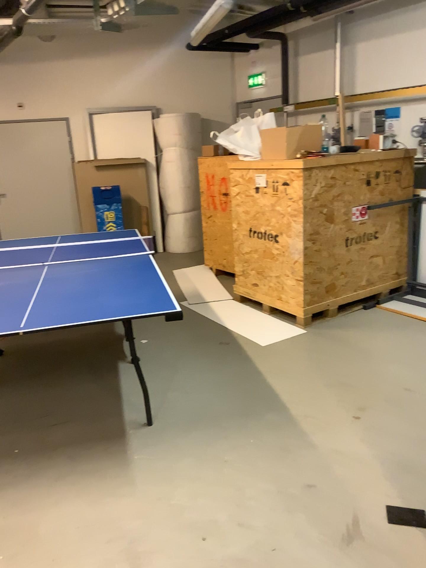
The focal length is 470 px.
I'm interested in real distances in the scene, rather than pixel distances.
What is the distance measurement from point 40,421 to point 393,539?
6.55ft

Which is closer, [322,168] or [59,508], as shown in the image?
[59,508]

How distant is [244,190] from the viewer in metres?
4.37

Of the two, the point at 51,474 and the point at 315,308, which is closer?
the point at 51,474

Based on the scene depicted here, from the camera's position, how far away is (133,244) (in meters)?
3.67

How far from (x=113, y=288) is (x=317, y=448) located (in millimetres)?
1425

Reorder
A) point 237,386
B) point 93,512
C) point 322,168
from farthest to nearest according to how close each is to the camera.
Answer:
point 322,168
point 237,386
point 93,512

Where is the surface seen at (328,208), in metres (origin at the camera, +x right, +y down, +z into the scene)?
(0.97, -0.58, 3.93)

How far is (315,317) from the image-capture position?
13.8 feet

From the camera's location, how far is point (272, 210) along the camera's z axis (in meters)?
4.02

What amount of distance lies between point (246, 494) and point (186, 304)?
2.72 meters

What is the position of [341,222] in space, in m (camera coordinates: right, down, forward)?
(1.11, -0.48, 4.05)

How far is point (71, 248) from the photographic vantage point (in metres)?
3.71

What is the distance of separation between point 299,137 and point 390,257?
1.55 m

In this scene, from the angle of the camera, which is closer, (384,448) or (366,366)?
(384,448)

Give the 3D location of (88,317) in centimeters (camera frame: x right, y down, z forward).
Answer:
(-60, 19, 230)

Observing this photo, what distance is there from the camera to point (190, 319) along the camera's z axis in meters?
4.31

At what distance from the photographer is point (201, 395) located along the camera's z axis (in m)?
3.00

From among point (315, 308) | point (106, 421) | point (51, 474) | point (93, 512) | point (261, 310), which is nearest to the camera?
point (93, 512)

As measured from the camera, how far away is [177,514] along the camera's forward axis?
2.03m

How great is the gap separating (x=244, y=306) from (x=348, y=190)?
143cm

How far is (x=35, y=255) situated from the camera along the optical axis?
3592 millimetres

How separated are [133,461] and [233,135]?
3024 millimetres
